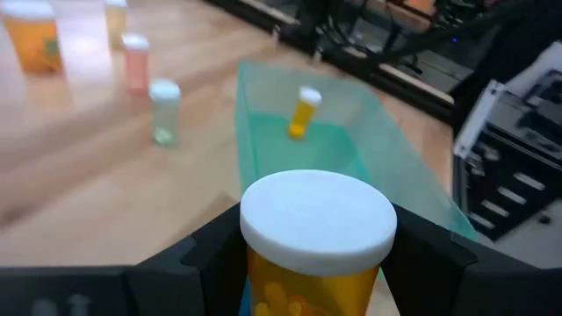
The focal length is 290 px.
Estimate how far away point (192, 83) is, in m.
0.400
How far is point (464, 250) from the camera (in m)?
0.063
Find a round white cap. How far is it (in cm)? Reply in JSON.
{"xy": [319, 218], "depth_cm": 7.6}
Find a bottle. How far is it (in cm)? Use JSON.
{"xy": [135, 43], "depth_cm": 31.0}
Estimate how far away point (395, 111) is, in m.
0.548
